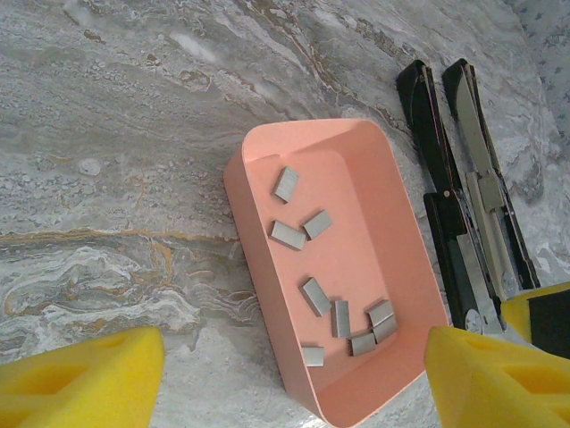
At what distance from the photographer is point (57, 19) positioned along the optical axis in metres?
0.201

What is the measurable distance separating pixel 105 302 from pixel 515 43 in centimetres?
73.8

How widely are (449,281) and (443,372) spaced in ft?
0.926

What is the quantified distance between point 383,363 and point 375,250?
87mm

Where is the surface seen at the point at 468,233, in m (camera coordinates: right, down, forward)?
(0.174, 0.019, 0.329)

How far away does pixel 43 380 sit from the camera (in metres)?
0.070

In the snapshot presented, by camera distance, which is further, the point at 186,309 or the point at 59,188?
the point at 186,309

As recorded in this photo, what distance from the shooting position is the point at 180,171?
0.720 feet

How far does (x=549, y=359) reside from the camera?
0.069m

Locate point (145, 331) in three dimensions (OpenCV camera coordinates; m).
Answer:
(-0.034, 0.029, 0.085)

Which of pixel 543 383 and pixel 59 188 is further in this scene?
pixel 59 188

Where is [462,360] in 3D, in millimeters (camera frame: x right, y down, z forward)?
(38, 31, 73)

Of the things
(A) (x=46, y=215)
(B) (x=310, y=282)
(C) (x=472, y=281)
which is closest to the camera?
(A) (x=46, y=215)

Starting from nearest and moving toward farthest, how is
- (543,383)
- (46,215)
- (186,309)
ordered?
(543,383), (46,215), (186,309)

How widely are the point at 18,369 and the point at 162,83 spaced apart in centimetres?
19.8

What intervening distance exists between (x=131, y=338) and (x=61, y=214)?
129 millimetres

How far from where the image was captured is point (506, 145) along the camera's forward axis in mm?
485

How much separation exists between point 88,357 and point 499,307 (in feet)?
1.127

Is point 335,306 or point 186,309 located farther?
point 335,306

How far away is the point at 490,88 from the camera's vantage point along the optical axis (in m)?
0.503

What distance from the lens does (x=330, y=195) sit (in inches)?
11.01

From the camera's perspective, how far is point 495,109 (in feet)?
1.621

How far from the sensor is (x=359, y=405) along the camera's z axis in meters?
0.210
